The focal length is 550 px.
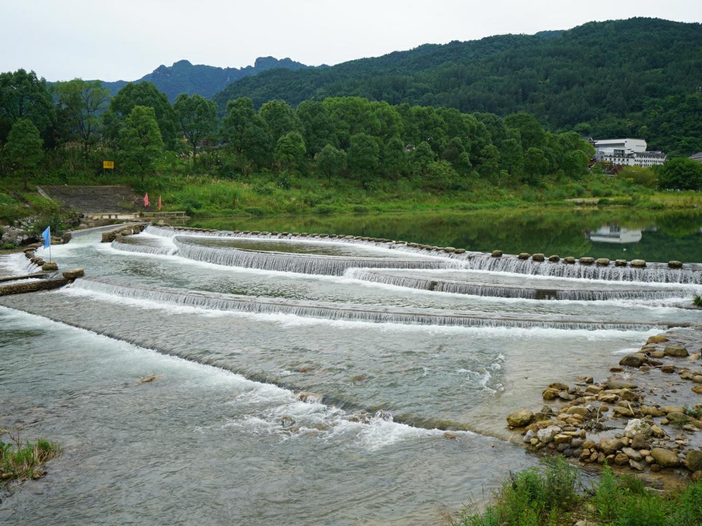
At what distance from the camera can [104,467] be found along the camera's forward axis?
24.4ft

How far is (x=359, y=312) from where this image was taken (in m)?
14.9

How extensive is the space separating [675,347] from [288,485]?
28.7ft

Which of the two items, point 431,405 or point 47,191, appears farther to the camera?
point 47,191

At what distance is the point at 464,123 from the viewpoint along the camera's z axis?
7102 cm

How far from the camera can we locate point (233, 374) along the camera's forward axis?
10987 millimetres

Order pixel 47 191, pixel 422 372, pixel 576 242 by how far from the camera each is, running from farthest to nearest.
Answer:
pixel 47 191 > pixel 576 242 > pixel 422 372

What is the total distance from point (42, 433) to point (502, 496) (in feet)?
22.2

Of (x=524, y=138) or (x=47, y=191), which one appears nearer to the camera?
(x=47, y=191)

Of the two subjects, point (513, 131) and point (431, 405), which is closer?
point (431, 405)

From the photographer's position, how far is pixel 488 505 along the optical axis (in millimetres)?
6243

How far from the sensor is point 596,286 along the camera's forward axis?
734 inches

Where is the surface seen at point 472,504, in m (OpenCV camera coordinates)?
(1.39, 2.79, 6.38)

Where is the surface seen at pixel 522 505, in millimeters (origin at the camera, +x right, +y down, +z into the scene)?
(1773, 2509, 5733)

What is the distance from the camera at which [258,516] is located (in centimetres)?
642

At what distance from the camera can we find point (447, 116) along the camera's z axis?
7176 centimetres

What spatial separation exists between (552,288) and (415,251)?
918 cm

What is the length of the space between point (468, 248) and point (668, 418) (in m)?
20.4

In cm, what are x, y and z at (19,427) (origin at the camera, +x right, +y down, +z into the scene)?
(-517, 257, 860)

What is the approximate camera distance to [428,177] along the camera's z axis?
63.6 metres

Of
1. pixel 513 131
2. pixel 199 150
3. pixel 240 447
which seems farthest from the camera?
pixel 513 131

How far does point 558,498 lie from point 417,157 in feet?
192

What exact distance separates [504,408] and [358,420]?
2403mm
